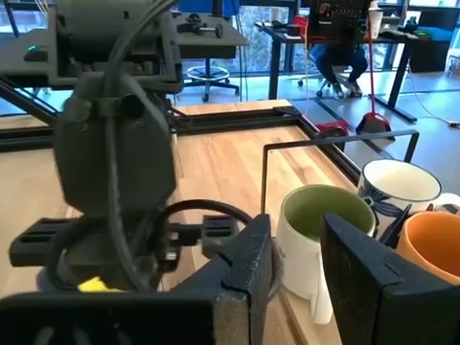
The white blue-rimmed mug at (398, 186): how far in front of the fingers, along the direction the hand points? Roughly 21.5 centimetres
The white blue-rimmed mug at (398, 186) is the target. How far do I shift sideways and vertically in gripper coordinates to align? Right by 13.2 centimetres and down by 7.6 centimetres
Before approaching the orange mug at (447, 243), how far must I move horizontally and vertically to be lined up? Right by 17.2 centimetres and down by 12.1 centimetres
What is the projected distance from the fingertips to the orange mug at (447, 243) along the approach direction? Roughly 17.2 centimetres
